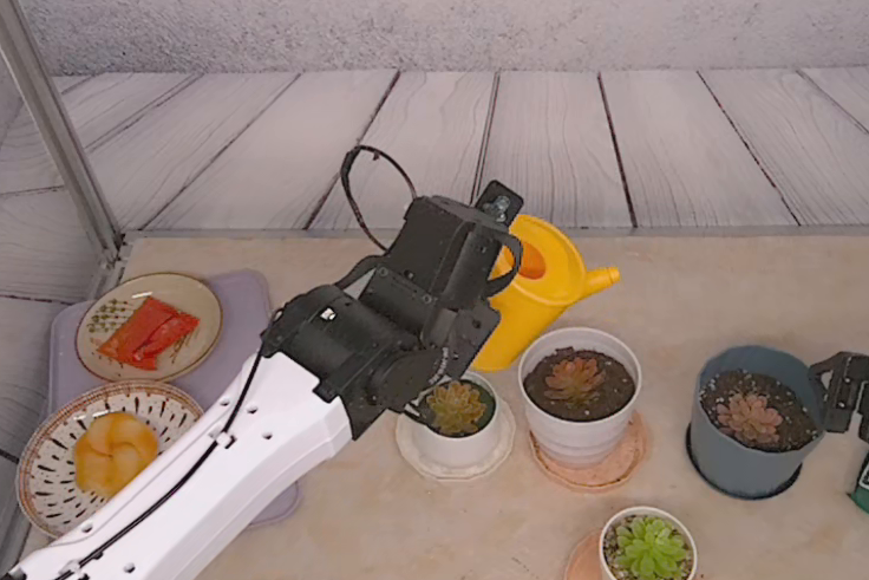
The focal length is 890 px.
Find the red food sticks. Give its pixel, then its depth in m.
(149, 328), 1.098 m
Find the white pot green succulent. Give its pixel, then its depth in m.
(647, 554), 0.815 m
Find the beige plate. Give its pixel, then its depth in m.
(110, 306), 1.127 m
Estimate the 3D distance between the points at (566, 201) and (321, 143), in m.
0.339
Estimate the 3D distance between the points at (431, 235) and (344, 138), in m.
0.639
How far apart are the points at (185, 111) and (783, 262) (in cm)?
80.9
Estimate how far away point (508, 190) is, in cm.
67.2
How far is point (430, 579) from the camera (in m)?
0.921
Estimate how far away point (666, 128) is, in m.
1.143
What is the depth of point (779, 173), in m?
1.198
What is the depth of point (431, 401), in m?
0.967
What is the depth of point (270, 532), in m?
0.952
